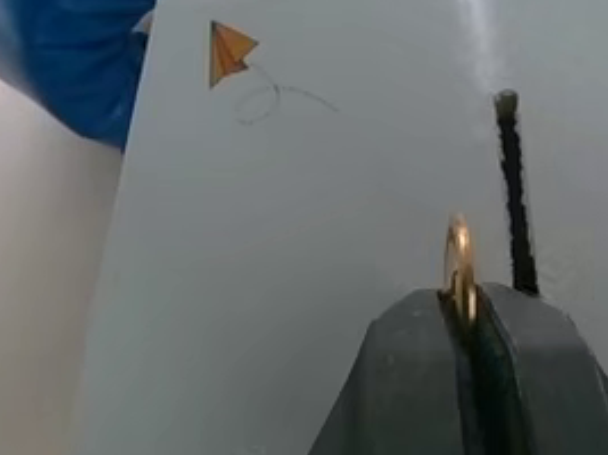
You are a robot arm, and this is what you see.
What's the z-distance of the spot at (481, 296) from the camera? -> 0.100 m
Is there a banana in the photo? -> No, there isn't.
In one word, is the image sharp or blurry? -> Blurry
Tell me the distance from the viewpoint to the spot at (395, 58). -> 0.146 m
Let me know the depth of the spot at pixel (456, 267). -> 0.114 m
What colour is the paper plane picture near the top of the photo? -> Orange
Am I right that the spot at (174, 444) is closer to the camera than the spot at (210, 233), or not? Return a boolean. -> true
